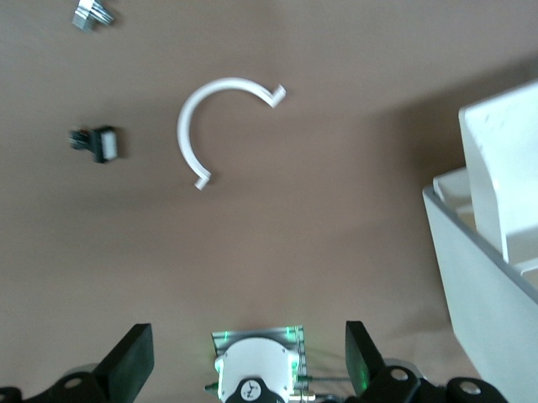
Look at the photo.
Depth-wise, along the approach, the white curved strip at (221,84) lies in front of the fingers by 31.1 centimetres.
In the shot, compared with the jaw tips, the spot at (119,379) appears lower.
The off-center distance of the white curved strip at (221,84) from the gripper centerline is 6.1 centimetres left.
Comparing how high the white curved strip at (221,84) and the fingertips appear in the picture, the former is higher.
